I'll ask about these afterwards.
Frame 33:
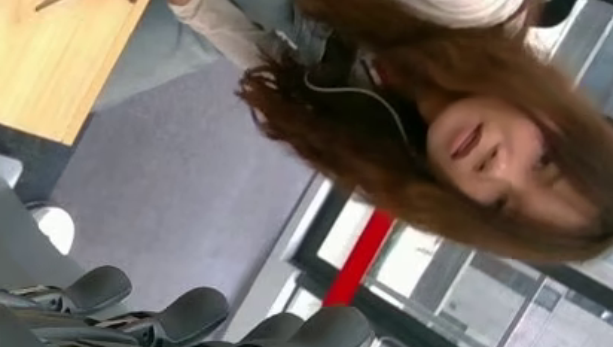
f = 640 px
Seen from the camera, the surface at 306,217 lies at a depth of 12.3 ft.
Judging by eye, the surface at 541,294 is 11.4 ft from the camera.
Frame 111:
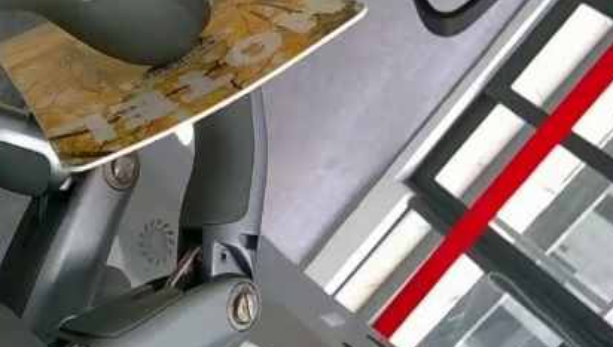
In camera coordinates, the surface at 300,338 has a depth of 3.7 ft.
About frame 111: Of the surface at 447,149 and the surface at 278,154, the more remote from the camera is the surface at 447,149.
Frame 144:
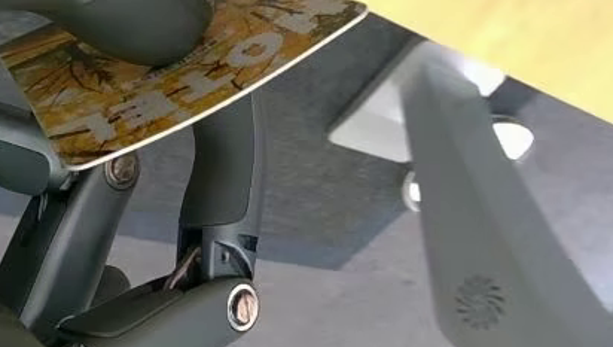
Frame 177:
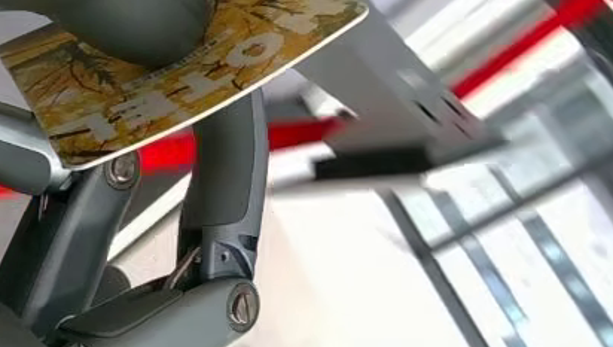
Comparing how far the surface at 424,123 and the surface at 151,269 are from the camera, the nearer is the surface at 424,123.
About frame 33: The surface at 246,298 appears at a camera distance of 12.0 ft.
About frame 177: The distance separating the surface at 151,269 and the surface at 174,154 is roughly 10.0 ft.
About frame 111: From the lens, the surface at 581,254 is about 11.4 ft away.
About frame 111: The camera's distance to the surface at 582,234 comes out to 11.4 ft.
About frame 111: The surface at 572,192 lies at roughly 11.5 ft from the camera.
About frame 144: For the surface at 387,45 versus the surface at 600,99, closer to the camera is the surface at 600,99.
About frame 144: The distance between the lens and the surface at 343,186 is 5.7 ft.
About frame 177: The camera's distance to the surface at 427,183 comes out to 3.0 ft.
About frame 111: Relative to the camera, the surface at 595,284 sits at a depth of 11.2 ft.
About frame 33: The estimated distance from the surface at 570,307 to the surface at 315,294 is 4.2 ft.
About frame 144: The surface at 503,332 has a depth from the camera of 3.8 ft.
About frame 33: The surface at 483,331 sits 11.6 ft from the camera.
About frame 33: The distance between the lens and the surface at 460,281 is 11.8 ft.
